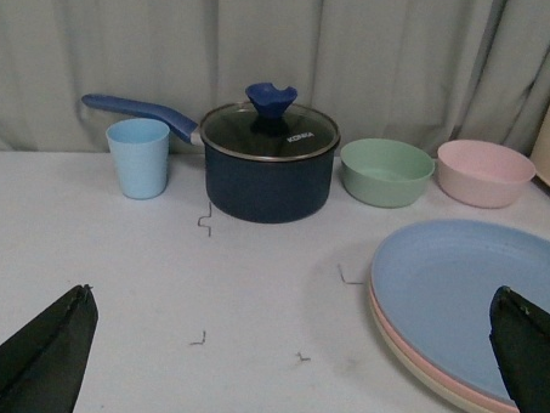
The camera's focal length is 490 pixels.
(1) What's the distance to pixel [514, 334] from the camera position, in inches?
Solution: about 3.8 inches
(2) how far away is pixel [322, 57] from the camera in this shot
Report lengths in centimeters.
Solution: about 61.0 centimeters
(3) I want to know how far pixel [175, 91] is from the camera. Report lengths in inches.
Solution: about 24.7 inches
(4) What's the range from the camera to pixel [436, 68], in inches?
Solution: about 25.5 inches
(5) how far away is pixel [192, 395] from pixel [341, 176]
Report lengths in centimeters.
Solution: about 39.9 centimeters
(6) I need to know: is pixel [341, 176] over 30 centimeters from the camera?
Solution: yes
